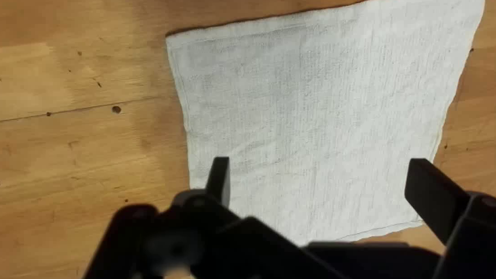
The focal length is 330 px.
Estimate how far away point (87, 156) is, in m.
0.390
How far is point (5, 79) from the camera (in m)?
0.331
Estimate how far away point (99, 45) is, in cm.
33.4
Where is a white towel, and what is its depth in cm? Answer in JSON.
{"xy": [316, 89], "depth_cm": 41.1}
